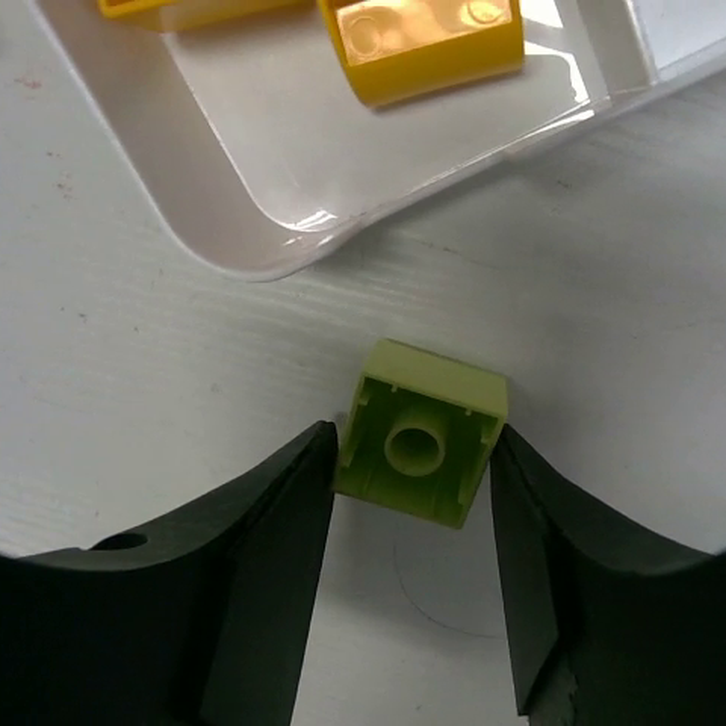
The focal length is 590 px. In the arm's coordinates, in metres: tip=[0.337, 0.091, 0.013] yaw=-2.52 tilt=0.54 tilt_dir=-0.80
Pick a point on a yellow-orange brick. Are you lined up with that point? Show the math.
Yellow-orange brick: pixel (422, 44)
Going straight down, the gripper lands at: (412, 437)
Offset right in the image ≈ 0.005 m
Offset up in the image ≈ 0.085 m
Image right, in the arm's axes = (cos(yaw), sin(yaw)) = (cos(-2.52), sin(-2.52)) = (-0.813, -0.582)
Image up, in the arm's axes = (-sin(yaw), cos(yaw)) = (0.582, -0.813)
Move = offset right × image right + offset up × image up = 0.005 × (-0.813, -0.582) + 0.085 × (0.582, -0.813) = (0.045, -0.072) m
Target = tip + move = (0.337, 0.091) + (0.045, -0.072) = (0.382, 0.019) m
Length of the move = √(0.045² + (-0.072)²) = 0.085 m
Lined up (within 0.02 m)? 0.085 ≥ 0.02, so no
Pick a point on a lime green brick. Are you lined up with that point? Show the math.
Lime green brick: pixel (422, 452)
Going straight down, the gripper lands at: (412, 437)
Offset right in the image ≈ 0.004 m
Offset up in the image ≈ 0.002 m
Image right, in the arm's axes = (cos(yaw), sin(yaw)) = (cos(-2.52), sin(-2.52)) = (-0.813, -0.582)
Image up, in the arm's axes = (-sin(yaw), cos(yaw)) = (0.582, -0.813)
Move = offset right × image right + offset up × image up = 0.004 × (-0.813, -0.582) + 0.002 × (0.582, -0.813) = (-0.002, -0.004) m
Target = tip + move = (0.337, 0.091) + (-0.002, -0.004) = (0.335, 0.087) m
Length of the move = √((-0.002)² + (-0.004)²) = 0.004 m
Lined up (within 0.02 m)? 0.004 < 0.02, so yes
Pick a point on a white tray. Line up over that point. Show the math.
White tray: pixel (241, 242)
Going straight down, the gripper lands at: (412, 437)
Offset right in the image ≈ -0.036 m
Offset up in the image ≈ 0.050 m
Image right, in the arm's axes = (cos(yaw), sin(yaw)) = (cos(-2.52), sin(-2.52)) = (-0.813, -0.582)
Image up, in the arm's axes = (-sin(yaw), cos(yaw)) = (0.582, -0.813)
Move = offset right × image right + offset up × image up = -0.036 × (-0.813, -0.582) + 0.050 × (0.582, -0.813) = (0.058, -0.020) m
Target = tip + move = (0.337, 0.091) + (0.058, -0.020) = (0.395, 0.071) m
Length of the move = √(0.058² + (-0.020)²) = 0.061 m
Lined up before the move (within 0.02 m)? 0.061 ≥ 0.02, so no
